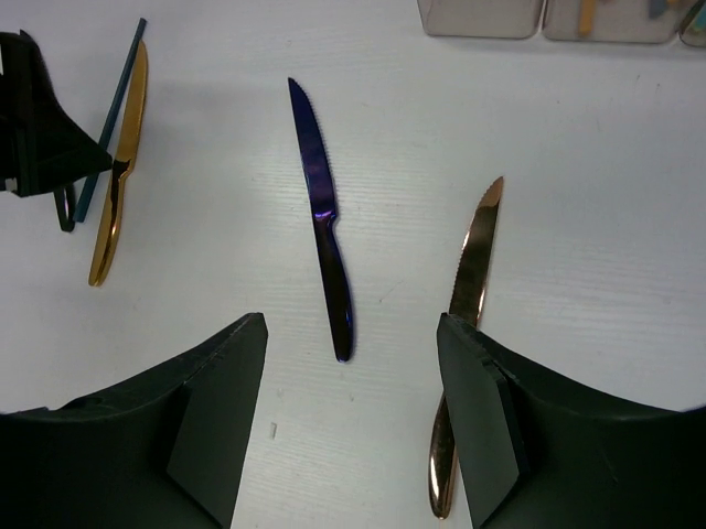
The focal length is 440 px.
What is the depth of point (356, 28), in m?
0.320
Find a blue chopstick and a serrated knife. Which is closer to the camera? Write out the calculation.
Blue chopstick: at (89, 186), depth ≈ 37.4 cm
Serrated knife: at (314, 162), depth ≈ 31.6 cm
Comparison: 31.6 < 37.4
Closer: serrated knife
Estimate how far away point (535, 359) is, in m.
0.263
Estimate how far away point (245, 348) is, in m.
0.125
